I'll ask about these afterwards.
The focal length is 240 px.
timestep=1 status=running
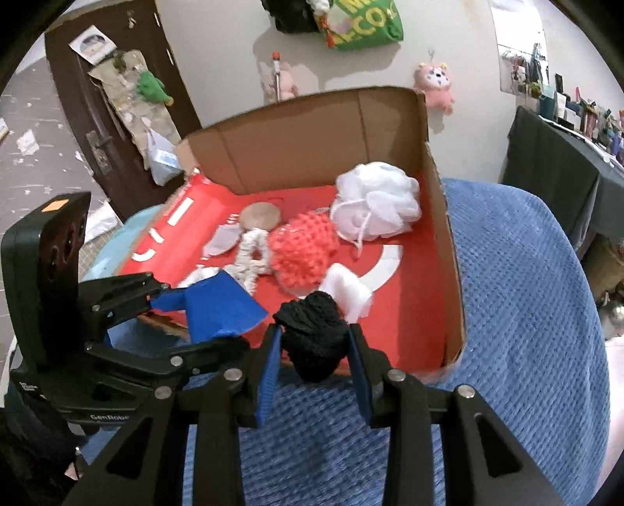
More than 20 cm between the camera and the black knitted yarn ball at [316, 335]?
no
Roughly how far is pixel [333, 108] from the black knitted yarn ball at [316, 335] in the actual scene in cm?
The distance is about 26.3 cm.
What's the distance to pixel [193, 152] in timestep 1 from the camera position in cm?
Maybe 33.1 cm.
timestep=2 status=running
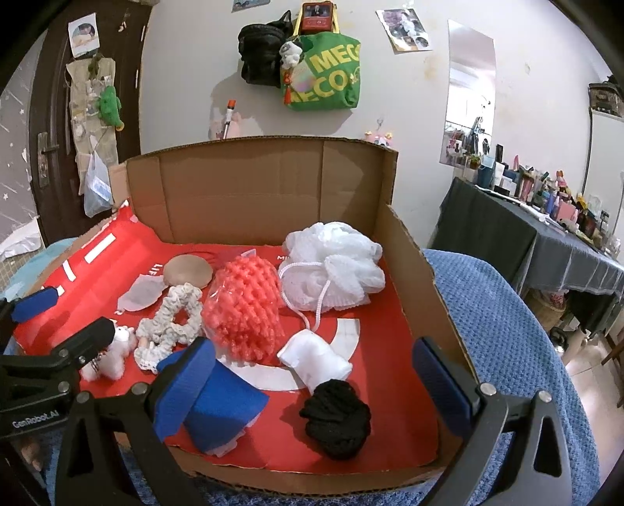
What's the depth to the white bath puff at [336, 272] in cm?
Looks like 18.5 cm.
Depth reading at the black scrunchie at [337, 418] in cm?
The camera is 10.3 cm from the black scrunchie at [337, 418].
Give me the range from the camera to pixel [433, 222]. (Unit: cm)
It's roughly 117.0 cm from the lens.
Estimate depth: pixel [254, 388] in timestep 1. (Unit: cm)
7.3 cm from the camera.
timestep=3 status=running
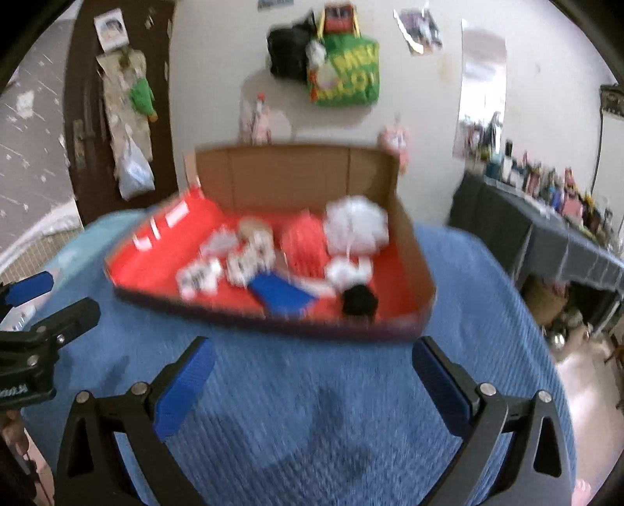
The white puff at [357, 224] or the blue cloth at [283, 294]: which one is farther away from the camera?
The white puff, by depth.
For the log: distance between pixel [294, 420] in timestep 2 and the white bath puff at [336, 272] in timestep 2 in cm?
Close to 11.2 cm.
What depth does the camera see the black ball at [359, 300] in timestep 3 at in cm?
Estimated at 21.9 cm.
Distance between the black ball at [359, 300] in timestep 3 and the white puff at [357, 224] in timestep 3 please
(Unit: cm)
Looks like 12.1 cm.
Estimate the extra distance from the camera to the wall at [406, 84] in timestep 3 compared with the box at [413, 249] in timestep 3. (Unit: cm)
Around 62.4 cm deeper.
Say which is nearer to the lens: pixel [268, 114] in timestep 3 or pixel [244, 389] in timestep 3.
Should be pixel [244, 389] in timestep 3.
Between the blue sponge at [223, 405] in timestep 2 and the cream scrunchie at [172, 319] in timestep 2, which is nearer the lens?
The blue sponge is nearer.
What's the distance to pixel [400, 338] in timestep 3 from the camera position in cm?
That's 19.9 cm.
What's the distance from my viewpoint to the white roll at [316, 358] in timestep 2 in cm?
It's roughly 14.4 cm from the lens.
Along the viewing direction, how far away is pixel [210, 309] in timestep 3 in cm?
It's roughly 19.5 cm from the lens.
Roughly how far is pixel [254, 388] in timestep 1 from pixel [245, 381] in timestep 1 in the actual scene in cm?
Just about 0.5 cm.
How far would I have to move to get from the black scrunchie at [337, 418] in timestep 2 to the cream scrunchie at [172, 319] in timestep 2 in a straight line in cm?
It's about 13.6 cm.
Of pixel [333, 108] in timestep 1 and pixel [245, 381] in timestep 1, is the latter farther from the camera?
no
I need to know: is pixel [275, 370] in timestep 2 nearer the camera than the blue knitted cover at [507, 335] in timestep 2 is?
yes
